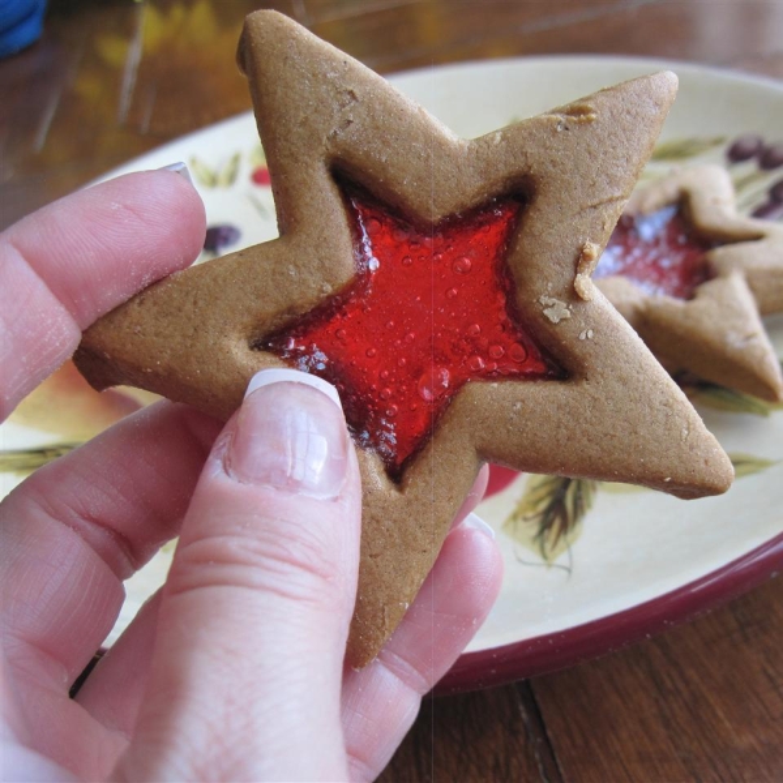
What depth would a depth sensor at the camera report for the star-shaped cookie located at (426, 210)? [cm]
15.7
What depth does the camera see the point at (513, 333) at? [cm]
15.8
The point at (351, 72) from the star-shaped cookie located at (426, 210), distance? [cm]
2.1
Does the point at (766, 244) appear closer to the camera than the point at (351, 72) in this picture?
No
